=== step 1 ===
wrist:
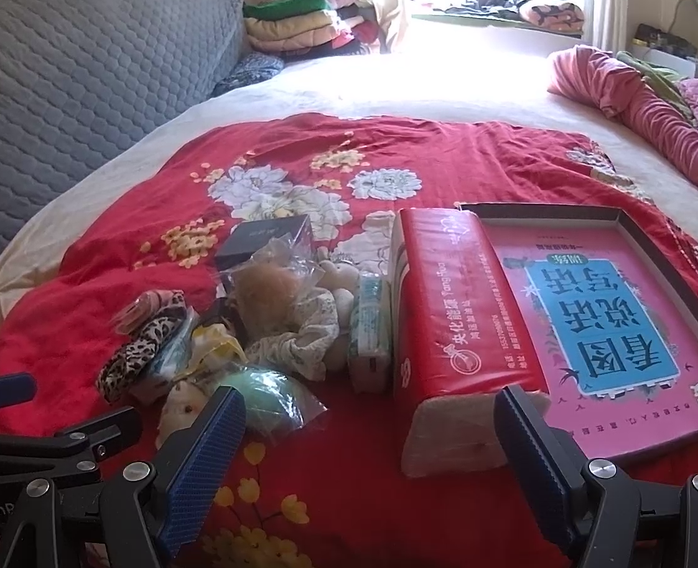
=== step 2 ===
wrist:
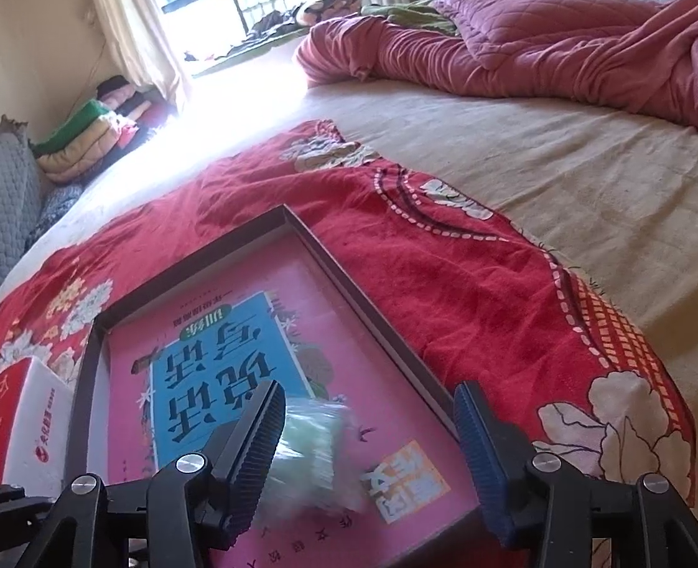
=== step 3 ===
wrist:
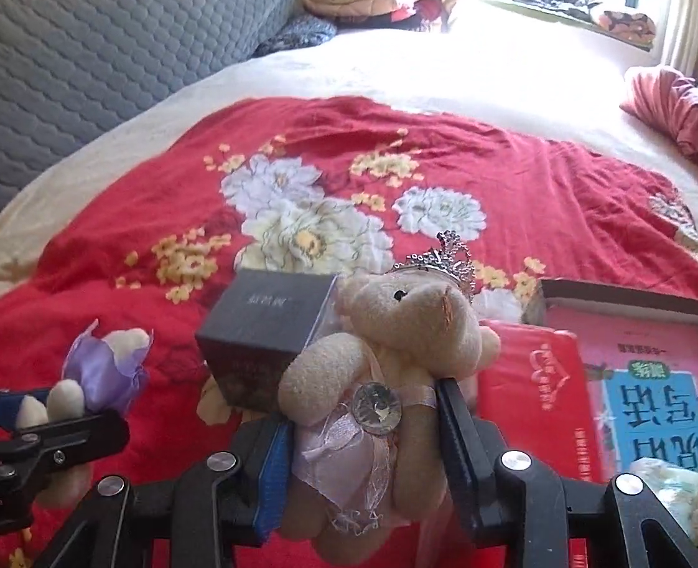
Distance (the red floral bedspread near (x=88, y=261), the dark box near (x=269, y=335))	0.280 m.
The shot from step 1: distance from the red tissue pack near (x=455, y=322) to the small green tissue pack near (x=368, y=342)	0.063 m.
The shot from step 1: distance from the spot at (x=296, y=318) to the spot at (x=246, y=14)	2.021 m.
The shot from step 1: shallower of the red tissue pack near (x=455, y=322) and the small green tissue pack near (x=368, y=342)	The red tissue pack.
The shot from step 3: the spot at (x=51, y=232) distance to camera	0.397 m.
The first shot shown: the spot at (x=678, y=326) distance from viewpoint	0.272 m.
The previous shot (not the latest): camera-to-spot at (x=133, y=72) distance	2.040 m.
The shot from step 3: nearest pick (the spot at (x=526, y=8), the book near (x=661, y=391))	The book near (x=661, y=391).
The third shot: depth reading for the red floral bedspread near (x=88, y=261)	0.350 m.
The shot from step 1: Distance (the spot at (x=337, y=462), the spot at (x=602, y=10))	3.305 m.
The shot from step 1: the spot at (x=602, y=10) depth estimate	1.850 m.
